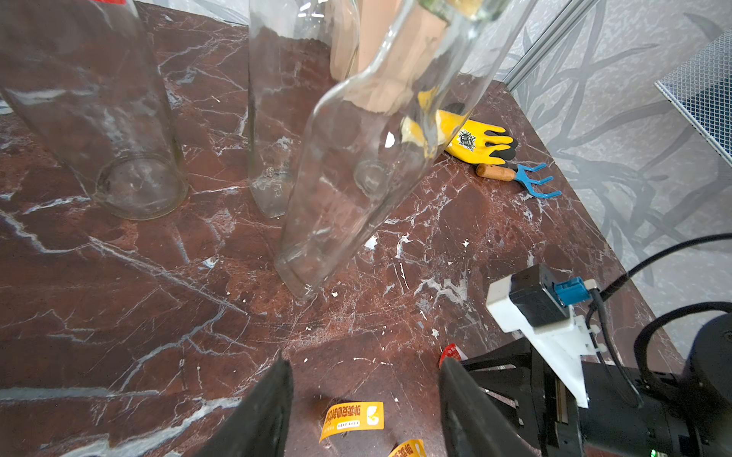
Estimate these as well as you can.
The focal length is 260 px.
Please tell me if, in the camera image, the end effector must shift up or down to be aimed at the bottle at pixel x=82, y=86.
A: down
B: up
B
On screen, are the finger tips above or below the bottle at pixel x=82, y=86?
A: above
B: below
B
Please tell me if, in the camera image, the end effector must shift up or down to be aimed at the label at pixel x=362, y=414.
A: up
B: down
B
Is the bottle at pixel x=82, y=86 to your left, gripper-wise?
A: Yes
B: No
A
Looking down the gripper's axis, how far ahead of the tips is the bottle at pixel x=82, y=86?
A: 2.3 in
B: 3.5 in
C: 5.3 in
B
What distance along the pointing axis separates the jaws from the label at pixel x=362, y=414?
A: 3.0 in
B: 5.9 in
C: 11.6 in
A
